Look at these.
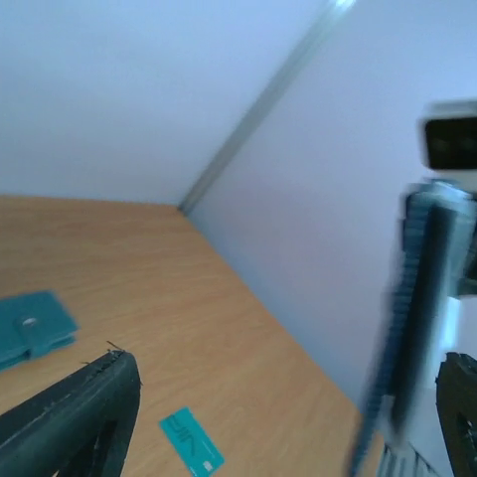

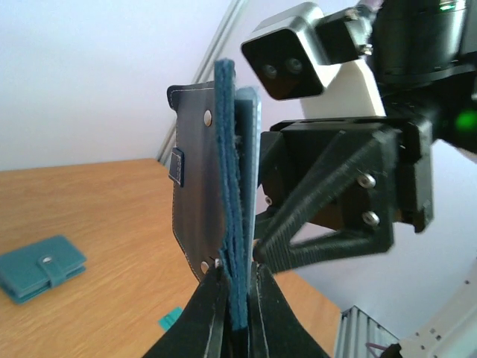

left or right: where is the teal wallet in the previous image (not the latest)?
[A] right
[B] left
B
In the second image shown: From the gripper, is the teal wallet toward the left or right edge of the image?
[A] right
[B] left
B
